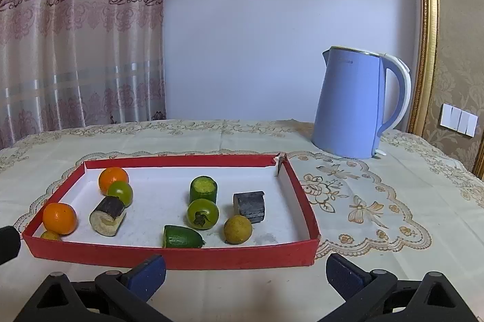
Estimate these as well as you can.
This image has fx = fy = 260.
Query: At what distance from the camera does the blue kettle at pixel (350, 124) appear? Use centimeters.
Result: 47.4
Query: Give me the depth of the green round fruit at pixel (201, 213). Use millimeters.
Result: 262
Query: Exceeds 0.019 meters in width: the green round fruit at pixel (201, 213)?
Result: Yes.
